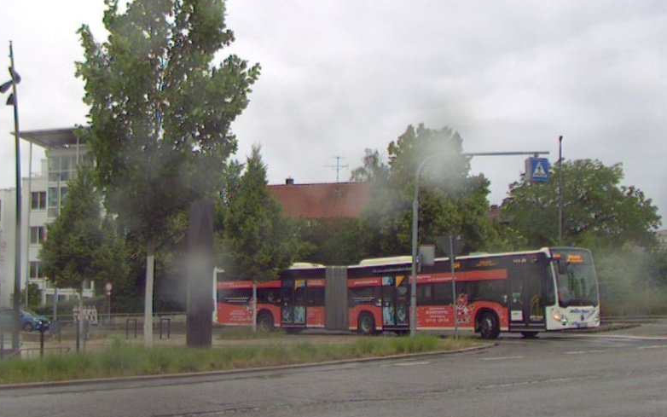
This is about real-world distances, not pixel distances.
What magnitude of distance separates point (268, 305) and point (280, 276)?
1.43 metres

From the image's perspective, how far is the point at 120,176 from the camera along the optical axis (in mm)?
16081

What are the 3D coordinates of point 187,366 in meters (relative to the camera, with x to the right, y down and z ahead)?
(-2.48, 2.58, 14.02)

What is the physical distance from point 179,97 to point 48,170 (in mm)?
65330

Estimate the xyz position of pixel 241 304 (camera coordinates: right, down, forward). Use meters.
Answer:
(-4.29, 4.33, 39.32)

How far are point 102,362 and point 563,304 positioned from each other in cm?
1983

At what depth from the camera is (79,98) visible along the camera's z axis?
15.2m

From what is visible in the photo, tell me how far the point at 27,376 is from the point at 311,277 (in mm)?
25769

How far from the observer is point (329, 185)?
77.5 meters

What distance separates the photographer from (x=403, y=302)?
110ft

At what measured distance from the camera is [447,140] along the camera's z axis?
5339 centimetres

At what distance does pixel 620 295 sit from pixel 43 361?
44651 millimetres

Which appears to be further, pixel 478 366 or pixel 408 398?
pixel 478 366

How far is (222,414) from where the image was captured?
30.1 feet

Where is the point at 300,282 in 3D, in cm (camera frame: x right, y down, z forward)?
(-150, 315, 3767)

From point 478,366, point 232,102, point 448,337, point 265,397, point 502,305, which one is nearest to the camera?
point 265,397

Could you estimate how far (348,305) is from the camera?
35736 mm

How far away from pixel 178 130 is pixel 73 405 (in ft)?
24.7

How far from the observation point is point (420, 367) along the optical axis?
1489 cm

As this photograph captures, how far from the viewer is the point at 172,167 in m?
16.1

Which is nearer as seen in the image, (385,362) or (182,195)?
(385,362)

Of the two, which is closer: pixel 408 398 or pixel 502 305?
pixel 408 398

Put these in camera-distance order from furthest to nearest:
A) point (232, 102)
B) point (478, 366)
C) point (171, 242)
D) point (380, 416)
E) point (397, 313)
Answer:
point (171, 242) → point (397, 313) → point (232, 102) → point (478, 366) → point (380, 416)
